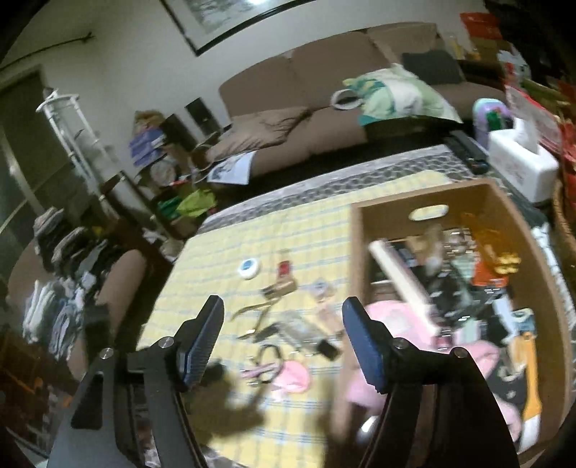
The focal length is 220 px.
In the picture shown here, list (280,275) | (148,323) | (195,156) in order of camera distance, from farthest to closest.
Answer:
1. (195,156)
2. (148,323)
3. (280,275)

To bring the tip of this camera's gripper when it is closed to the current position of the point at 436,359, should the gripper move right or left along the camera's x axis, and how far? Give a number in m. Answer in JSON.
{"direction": "right", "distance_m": 0.057}

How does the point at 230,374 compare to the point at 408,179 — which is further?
the point at 408,179

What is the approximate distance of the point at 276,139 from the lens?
1.012 metres

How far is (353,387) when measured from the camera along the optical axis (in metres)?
0.137

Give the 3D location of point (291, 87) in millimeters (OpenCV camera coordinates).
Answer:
(59, -1018, 1244)

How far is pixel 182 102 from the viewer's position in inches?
59.11

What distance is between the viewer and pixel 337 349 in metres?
0.246

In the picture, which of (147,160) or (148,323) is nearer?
(148,323)

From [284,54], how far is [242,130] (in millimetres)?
719

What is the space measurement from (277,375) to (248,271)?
21.0cm

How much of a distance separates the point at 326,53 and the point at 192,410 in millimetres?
1773

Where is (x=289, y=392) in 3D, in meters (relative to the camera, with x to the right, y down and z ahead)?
(0.008, 0.197, 0.235)

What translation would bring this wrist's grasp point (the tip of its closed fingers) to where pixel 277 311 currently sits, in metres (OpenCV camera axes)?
(-0.011, 0.079, 0.213)

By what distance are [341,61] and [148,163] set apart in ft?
5.377

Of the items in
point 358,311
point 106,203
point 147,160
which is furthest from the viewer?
point 147,160

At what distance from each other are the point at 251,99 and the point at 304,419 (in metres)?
1.689

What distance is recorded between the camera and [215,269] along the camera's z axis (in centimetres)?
49.9

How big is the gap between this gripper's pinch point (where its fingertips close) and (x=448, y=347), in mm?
149

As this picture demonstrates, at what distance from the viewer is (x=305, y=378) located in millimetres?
242

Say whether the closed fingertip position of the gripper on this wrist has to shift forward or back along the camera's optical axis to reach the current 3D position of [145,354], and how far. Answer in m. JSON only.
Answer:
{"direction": "back", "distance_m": 0.064}

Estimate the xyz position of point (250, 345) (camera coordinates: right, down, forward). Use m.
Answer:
(-0.050, 0.165, 0.312)

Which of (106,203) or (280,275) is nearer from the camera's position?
(280,275)

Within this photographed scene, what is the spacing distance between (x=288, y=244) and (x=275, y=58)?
145.7cm

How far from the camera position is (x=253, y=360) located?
0.290 metres

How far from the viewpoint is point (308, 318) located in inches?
12.15

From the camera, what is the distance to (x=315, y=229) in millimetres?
447
